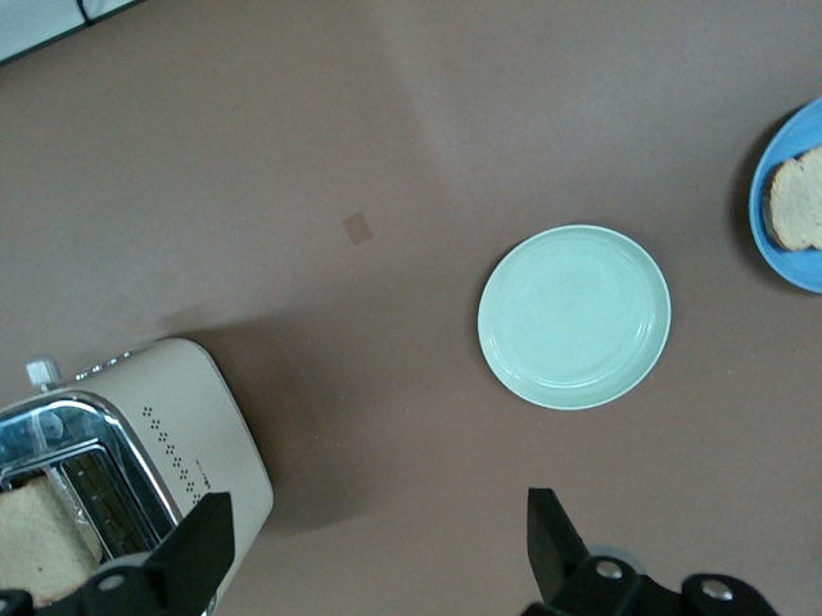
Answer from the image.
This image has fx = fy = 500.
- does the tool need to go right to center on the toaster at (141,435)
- Nope
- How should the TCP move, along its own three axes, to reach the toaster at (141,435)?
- 22.2cm left, 6.4cm down, 25.0cm forward
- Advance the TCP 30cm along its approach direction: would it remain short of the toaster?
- Nope
